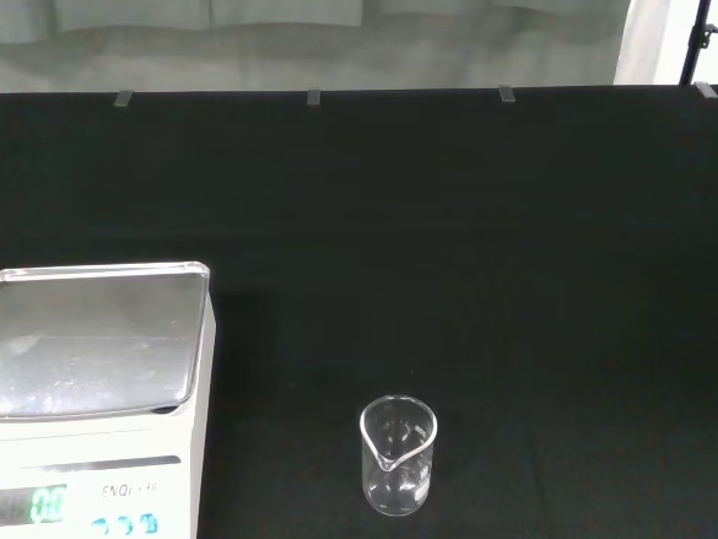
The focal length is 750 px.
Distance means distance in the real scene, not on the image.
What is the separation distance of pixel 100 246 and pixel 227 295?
0.161m

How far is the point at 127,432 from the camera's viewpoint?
1.761ft

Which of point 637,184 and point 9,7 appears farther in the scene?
point 9,7

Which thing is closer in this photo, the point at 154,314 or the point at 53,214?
the point at 154,314

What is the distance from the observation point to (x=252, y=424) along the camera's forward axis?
24.17 inches

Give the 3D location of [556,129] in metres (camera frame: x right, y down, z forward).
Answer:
(0.255, -0.181, 0.967)

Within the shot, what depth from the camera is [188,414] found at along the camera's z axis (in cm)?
55.2

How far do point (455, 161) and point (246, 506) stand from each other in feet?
1.666

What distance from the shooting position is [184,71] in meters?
1.113

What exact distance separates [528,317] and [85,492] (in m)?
0.408

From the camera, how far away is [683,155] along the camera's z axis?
919mm

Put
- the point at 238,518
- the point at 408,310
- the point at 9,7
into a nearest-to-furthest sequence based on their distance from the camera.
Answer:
1. the point at 238,518
2. the point at 408,310
3. the point at 9,7

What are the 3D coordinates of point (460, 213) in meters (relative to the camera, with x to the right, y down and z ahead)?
(0.113, -0.063, 0.830)

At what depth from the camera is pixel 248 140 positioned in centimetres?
94.9

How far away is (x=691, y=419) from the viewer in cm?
61.7

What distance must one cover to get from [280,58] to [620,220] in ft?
1.832

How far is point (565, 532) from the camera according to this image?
0.542 metres

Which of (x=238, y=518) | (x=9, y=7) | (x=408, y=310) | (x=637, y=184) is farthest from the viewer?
(x=9, y=7)

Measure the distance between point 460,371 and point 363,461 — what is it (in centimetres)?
15.2

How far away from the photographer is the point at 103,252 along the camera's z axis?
0.781 meters

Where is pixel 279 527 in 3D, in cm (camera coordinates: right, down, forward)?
(-5.7, 18.6, 54.5)

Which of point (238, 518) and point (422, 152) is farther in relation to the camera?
point (422, 152)

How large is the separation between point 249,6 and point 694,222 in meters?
0.654
